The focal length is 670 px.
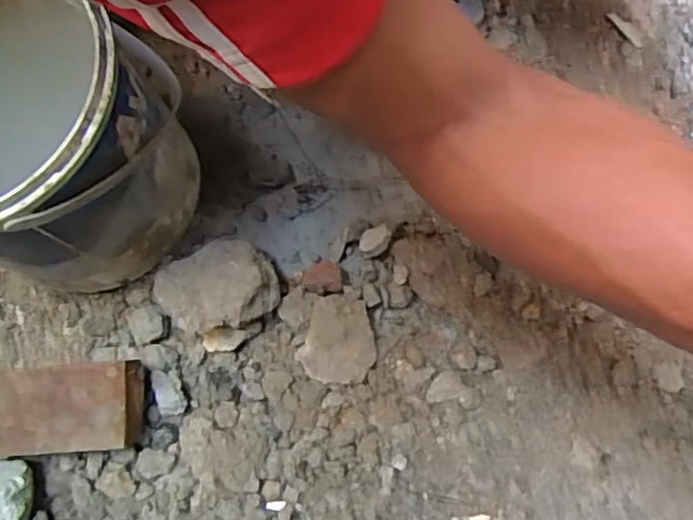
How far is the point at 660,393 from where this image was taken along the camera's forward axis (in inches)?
19.72

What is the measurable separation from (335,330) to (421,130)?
0.808ft

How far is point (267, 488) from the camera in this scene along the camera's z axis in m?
0.476

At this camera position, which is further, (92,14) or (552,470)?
(552,470)

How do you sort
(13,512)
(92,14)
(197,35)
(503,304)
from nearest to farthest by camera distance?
(197,35), (92,14), (13,512), (503,304)

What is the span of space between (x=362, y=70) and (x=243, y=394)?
1.052ft

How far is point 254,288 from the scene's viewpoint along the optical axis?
0.486 meters

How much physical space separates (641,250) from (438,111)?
96 mm

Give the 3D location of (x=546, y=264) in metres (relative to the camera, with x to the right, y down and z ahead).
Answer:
(0.084, 0.001, 0.282)

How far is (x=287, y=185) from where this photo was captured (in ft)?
1.840

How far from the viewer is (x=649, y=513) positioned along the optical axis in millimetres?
481

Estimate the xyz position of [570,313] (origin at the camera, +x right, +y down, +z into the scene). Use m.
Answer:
(0.170, 0.040, 0.514)

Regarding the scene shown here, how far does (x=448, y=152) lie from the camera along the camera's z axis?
28.2 centimetres

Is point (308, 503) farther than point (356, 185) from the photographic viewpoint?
No

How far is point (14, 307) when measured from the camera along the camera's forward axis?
532 mm

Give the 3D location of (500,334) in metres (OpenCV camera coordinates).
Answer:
(0.115, 0.055, 0.509)

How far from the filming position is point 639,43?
0.577 metres

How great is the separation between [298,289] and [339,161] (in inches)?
4.72

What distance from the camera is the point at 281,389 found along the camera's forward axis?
0.505 metres

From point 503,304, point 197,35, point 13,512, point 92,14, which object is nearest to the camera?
point 197,35

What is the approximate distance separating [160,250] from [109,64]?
172 mm

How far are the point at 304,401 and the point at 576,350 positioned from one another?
20.6 cm

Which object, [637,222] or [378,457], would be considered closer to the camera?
[637,222]
